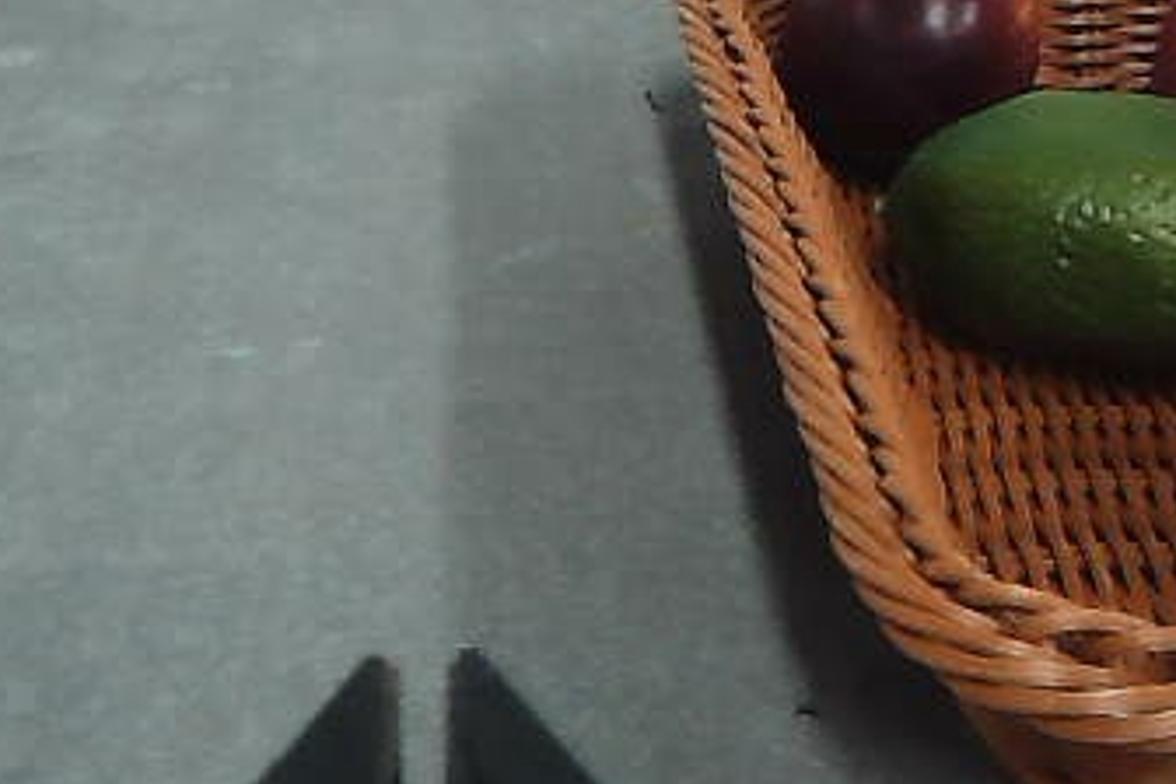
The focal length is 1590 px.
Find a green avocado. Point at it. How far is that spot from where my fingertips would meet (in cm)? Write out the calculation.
Where the fingertips would meet: at (438, 702), depth ≈ 12.3 cm
Green avocado: at (1086, 229), depth ≈ 29.5 cm
Forward = object depth - fingertip depth = 29.5 - 12.3 = 17.2 cm
Right of the fingertips ≈ 12.1 cm
Down from the fingertips ≈ -4.7 cm
Straight-line distance = √(forward² + right² + down²) = √(17.2² + 12.1² + (-4.7)²) = 21.5 cm
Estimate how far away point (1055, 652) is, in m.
0.198
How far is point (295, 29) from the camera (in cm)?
54.2
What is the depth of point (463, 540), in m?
0.313
